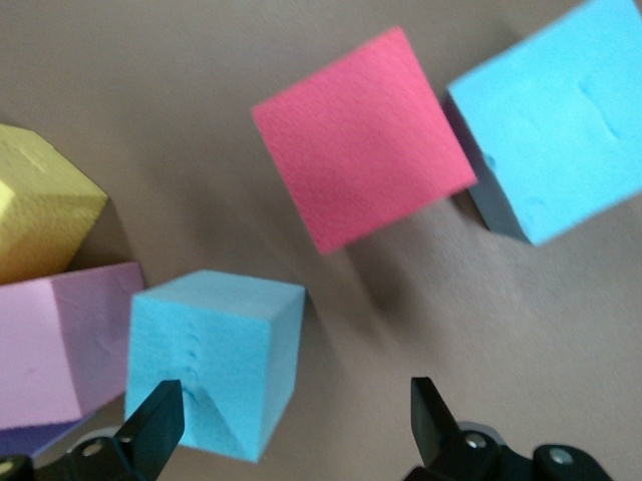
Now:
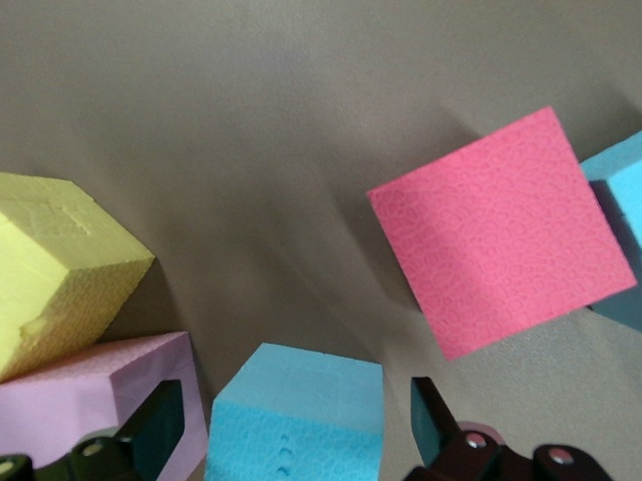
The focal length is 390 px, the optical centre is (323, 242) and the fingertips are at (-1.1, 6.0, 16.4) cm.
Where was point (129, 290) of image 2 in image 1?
[86, 226]
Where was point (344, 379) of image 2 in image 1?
[262, 292]
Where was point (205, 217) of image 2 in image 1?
[150, 160]
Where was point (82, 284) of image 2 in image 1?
[31, 208]
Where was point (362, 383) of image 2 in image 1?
[278, 295]
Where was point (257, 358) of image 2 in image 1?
[189, 277]
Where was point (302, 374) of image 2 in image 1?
[225, 288]
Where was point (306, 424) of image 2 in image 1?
[209, 314]
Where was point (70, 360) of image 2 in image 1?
[28, 278]
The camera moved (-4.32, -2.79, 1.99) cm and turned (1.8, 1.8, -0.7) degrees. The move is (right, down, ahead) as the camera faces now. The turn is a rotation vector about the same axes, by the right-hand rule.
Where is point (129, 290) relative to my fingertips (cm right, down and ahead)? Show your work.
Same point in image 1: (86, 226)
Lens distortion: small
With the camera's turn undone = (86, 226) rotated by (-1.8, -1.8, 0.7) degrees = (69, 235)
Parallax in x = 69 - 129 = -60 px
Pixels from centre = 69 - 323 = -254 px
Depth = (focal length * move right - pixels from centre * move ahead) / parallax = (390 * (-4.32) - (-254) * 1.99) / (-60) = (-1684.8 - (-505.46)) / (-60) = -1179.34 / (-60) = 19.7 cm
Right of the camera = (x - centre x) * depth / focal length = (129 - 323) * 19.7 / 390 = -9.8 cm
Down from the camera = (y - centre y) * depth / focal length = (290 - 242) * 19.7 / 390 = 2.4 cm
Offset = (right, down, depth) - fingertips = (-9.8, 2.4, 19.7) - (-1.1, 6.0, 16.4) = (-8.7, -3.6, 3.3) cm
Between the fingers? no
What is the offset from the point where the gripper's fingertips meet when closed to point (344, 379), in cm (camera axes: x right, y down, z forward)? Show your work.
Same point in image 1: (262, 292)
Lens distortion: small
With the camera's turn undone = (262, 292) rotated by (-1.8, -1.8, 0.7) degrees = (248, 304)
Parallax in x = 248 - 344 = -96 px
Pixels from centre = 248 - 323 = -75 px
Depth = (focal length * move right - pixels from centre * move ahead) / parallax = (390 * (-4.32) - (-75) * 1.99) / (-96) = (-1684.8 - (-149.25)) / (-96) = -1535.55 / (-96) = 16.0 cm
Right of the camera = (x - centre x) * depth / focal length = (344 - 323) * 16.0 / 390 = 0.9 cm
Down from the camera = (y - centre y) * depth / focal length = (379 - 242) * 16.0 / 390 = 5.6 cm
Offset = (right, down, depth) - fingertips = (0.9, 5.6, 16.0) - (-1.1, 6.0, 16.4) = (2.0, -0.4, -0.4) cm
Between the fingers? yes
